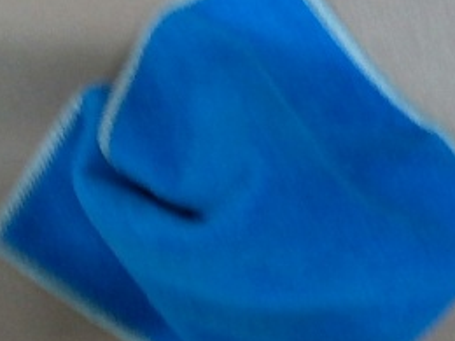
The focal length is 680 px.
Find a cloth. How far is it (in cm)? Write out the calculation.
Location: (252, 240)
Edges: (126, 340), (384, 83)
Apparent span = √((384 - 126)² + (340 - 83)²) = 364 px
Physical span ≈ 14.3 cm
Depth = focal length × physical span / apparent span = 680 × 14.3 / 364 = 26.7 cm
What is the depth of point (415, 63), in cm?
25.5
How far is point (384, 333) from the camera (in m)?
0.261
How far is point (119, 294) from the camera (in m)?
0.267
